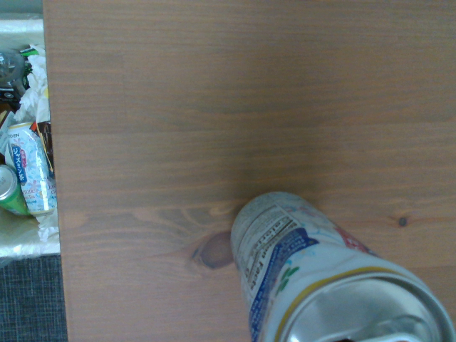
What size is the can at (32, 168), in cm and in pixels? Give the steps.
True size ≈ 14.1 cm
Opposite edges: (19, 125), (47, 213)
Size in the image = √((47 − 19)² + (213 − 125)²) = 92 px
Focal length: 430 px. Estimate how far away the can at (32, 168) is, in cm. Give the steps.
Depth = focal length × true size ÷ size in the image = 430 × 14.1 ÷ 92 = 65.9 cm
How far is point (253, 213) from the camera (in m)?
0.236
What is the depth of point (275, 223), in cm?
20.5
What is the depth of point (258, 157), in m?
0.260
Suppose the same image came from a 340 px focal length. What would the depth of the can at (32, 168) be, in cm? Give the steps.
Depth = focal length × true size ÷ size in the image = 340 × 14.1 ÷ 92 = 52.1 cm
